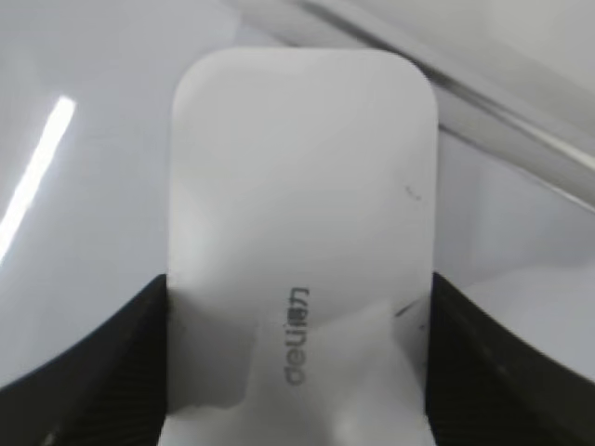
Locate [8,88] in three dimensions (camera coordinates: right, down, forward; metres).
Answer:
(-0.091, -0.037, 0.143)

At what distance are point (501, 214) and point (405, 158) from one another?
0.054 metres

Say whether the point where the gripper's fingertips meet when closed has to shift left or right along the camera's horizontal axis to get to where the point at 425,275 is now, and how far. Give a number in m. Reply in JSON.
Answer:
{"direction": "right", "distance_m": 0.029}

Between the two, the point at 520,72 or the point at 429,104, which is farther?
the point at 520,72

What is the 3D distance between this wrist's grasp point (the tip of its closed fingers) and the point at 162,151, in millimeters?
63

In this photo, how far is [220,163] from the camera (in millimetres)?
102

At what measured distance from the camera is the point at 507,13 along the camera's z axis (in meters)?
0.133

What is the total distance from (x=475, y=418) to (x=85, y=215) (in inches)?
4.84

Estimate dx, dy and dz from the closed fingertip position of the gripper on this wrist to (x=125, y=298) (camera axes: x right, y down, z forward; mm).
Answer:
(-56, 5, 29)

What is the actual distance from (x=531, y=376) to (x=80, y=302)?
5.26 inches

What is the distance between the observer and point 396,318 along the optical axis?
0.338ft

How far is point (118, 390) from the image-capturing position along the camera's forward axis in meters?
0.078

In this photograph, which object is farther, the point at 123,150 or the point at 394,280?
the point at 123,150

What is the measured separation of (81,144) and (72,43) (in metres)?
0.031

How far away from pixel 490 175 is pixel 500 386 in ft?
0.260

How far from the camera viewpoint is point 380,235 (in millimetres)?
102

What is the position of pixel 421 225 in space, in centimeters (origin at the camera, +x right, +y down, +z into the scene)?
(2.7, 0.4, 10.2)

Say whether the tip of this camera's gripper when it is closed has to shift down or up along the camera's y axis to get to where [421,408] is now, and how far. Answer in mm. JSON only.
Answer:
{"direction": "down", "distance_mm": 21}

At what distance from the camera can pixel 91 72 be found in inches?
5.56

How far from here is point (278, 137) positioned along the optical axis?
101 millimetres

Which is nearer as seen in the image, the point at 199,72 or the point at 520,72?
the point at 199,72

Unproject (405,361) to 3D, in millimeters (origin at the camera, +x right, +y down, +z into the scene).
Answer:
(24, 35, 104)

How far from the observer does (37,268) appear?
0.149 metres

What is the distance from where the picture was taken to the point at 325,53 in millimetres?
101

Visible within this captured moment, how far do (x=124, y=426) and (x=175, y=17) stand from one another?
4.36 inches
